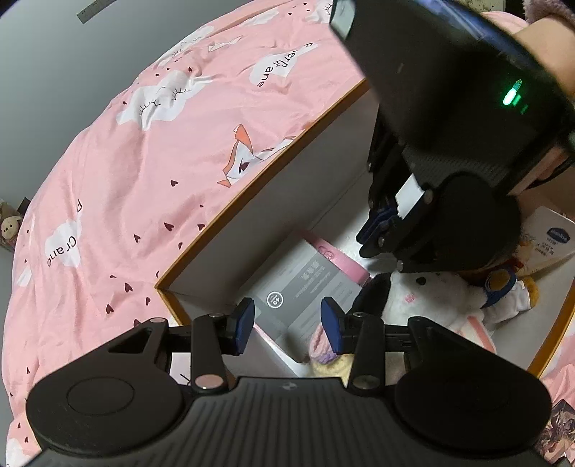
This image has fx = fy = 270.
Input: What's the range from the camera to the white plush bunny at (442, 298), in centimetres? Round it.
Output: It's 15cm away.
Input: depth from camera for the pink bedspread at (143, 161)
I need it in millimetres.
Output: Its depth is about 403mm.
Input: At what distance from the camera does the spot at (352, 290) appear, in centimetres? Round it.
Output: The spot at (352, 290) sits about 19cm away.
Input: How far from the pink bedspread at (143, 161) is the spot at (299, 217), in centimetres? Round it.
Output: Approximately 33cm.
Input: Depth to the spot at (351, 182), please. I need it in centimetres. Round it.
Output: Around 26cm.
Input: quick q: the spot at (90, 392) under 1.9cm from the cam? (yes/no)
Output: no
